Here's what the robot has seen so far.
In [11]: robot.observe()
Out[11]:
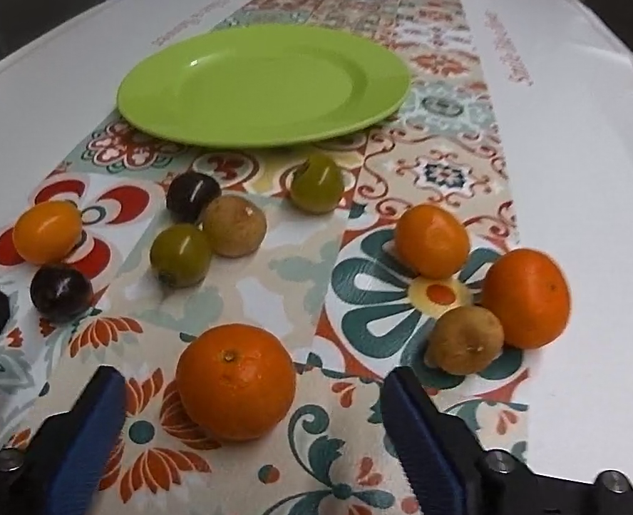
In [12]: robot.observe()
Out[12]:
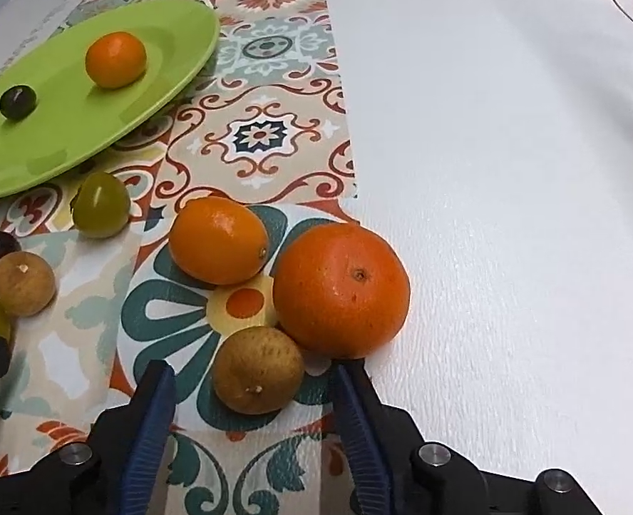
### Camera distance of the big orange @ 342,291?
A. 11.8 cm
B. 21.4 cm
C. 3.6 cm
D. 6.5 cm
A.

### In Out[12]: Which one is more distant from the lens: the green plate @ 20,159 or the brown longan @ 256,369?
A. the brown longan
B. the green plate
B.

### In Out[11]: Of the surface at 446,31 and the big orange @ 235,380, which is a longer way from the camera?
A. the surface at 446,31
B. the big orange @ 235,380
A.

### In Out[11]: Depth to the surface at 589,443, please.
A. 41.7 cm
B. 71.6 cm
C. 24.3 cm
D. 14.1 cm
D.

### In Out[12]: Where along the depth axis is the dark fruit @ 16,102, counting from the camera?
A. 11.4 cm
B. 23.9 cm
B.

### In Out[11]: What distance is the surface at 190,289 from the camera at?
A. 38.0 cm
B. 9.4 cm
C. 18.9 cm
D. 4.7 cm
C.

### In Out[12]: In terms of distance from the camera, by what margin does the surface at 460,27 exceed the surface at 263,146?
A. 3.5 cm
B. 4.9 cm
B.

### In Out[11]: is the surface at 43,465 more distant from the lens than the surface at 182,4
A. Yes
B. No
B.

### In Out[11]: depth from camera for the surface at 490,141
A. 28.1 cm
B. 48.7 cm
A.

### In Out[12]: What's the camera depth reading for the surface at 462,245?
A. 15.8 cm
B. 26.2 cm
A.

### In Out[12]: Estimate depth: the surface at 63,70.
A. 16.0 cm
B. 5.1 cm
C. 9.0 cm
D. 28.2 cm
D.

